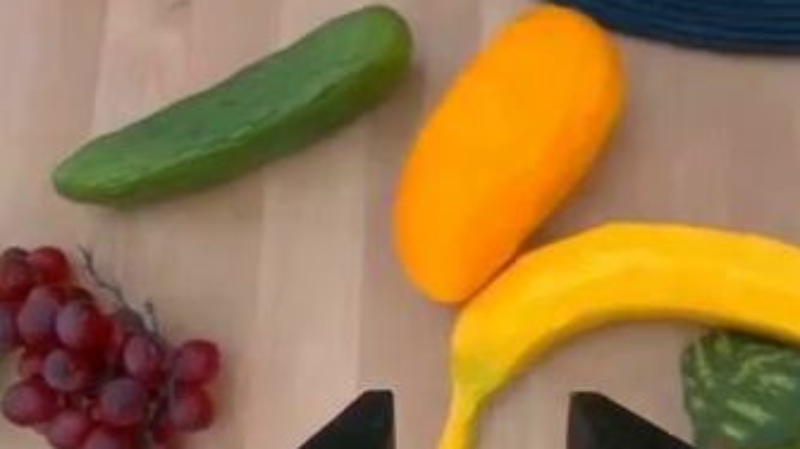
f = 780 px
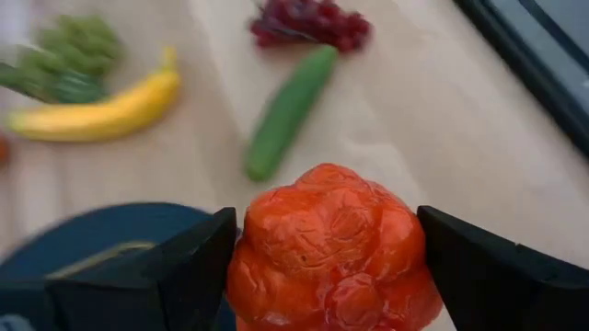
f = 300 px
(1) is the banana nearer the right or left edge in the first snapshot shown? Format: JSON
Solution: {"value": "right"}
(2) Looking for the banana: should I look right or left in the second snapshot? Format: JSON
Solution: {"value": "left"}
